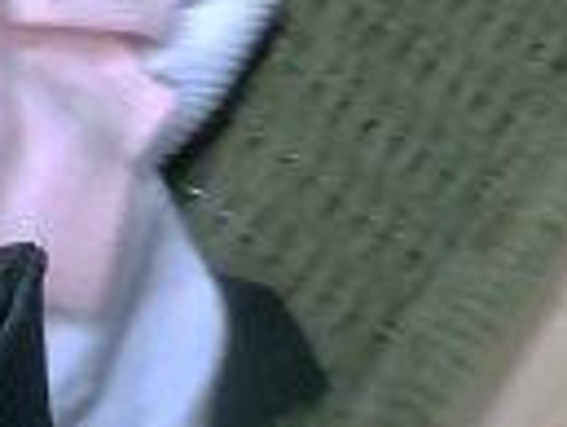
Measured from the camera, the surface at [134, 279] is 21.4 centimetres away.
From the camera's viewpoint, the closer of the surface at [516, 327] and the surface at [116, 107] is the surface at [116, 107].
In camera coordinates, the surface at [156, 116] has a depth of 22.7 centimetres.
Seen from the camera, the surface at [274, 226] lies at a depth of 25.5 centimetres.
